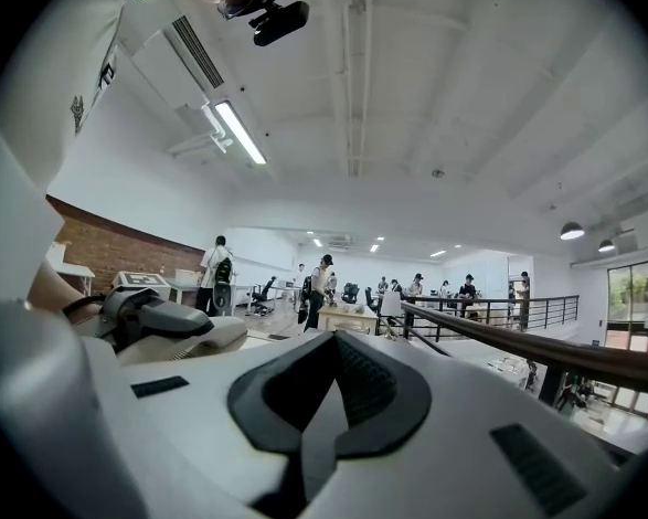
distance from camera to point (216, 191): 10.8 ft
distance from camera to point (385, 188): 10.6 ft
distance from camera to point (461, 240): 9.4 ft
distance from camera to point (393, 119): 6.4 ft
distance from camera to point (328, 209): 11.0 ft
distance from camera to point (467, 265): 14.8 ft
Distance (point (216, 191), point (328, 209)): 8.5 ft
